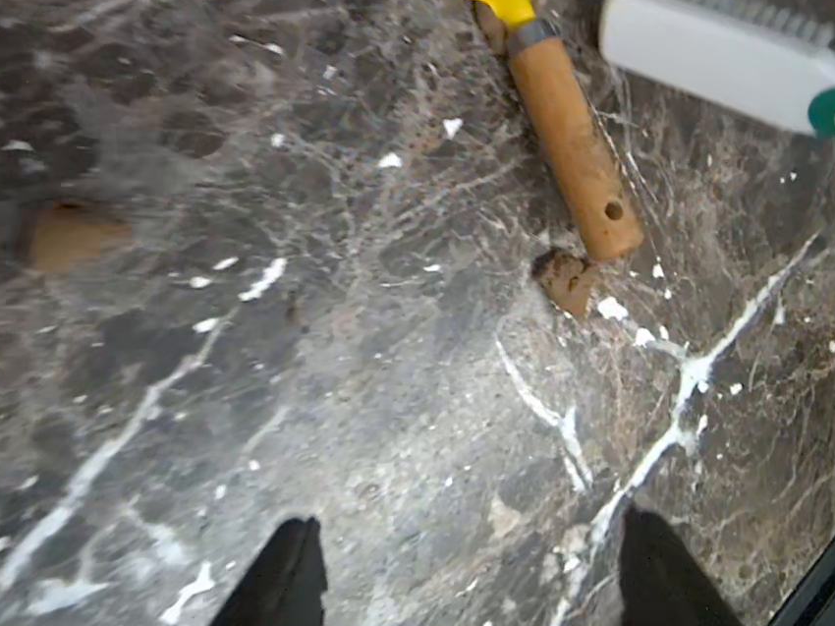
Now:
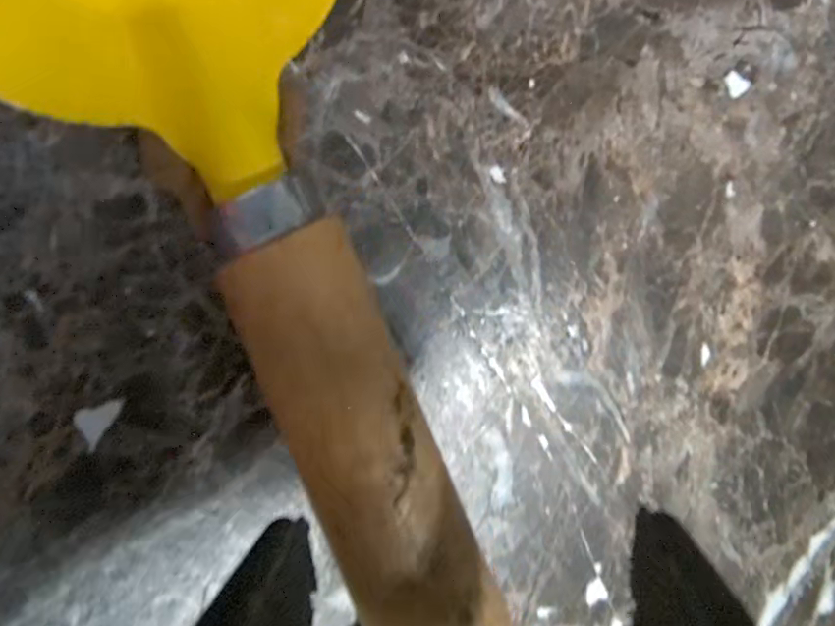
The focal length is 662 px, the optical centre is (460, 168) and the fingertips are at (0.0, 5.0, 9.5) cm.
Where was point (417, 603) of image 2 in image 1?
[600, 185]
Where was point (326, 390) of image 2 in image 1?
[563, 99]
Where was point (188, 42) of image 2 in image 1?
out of view
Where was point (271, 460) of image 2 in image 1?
[516, 162]
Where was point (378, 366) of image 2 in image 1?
[581, 98]
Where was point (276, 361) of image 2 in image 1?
[544, 87]
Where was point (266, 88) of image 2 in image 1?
out of view
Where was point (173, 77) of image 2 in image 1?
out of view
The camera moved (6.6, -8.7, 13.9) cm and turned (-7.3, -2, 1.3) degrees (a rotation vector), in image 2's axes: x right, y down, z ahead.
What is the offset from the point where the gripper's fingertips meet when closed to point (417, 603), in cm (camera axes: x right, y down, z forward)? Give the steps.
In image 1: (600, 185)
Lens distortion: small
With the camera's turn undone = (600, 185) rotated by (7.3, 2, -1.3) degrees = (625, 97)
Disparity in y = 97 - 603 = -506 px
Pixels from centre = 97 - 168 = -71 px
Depth = (focal length × move down - pixels from centre × move ahead) / disparity = (662 × (-8.7) - (-71) × 13.9) / (-506) = (-5759.4 - (-986.9)) / (-506) = -4772.5 / (-506) = 9.4 cm
Right of the camera ≈ -0.6 cm
Down from the camera ≈ 5.8 cm
Offset = (right, down, depth) - fingertips = (-0.6, 5.8, 9.4) - (0.0, 5.0, 9.5) = (-0.6, 0.8, -0.1) cm
Between the fingers? yes
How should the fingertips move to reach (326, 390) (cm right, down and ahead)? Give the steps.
In image 1: (563, 99)
Lens distortion: small
With the camera's turn undone = (563, 99) rotated by (7.3, 2, -1.3) degrees = (587, 9)
Disparity in y = 9 - 390 = -381 px
Pixels from centre = 9 - 168 = -159 px
Depth = (focal length × move down - pixels from centre × move ahead) / disparity = (662 × (-8.7) - (-159) × 13.9) / (-381) = (-5759.4 - (-2210.1)) / (-381) = -3549.3 / (-381) = 9.3 cm
Right of the camera ≈ -1.9 cm
Down from the camera ≈ 2.9 cm
Offset = (right, down, depth) - fingertips = (-1.9, 2.9, 9.3) - (0.0, 5.0, 9.5) = (-1.9, -2.1, -0.2) cm
Between the fingers? no
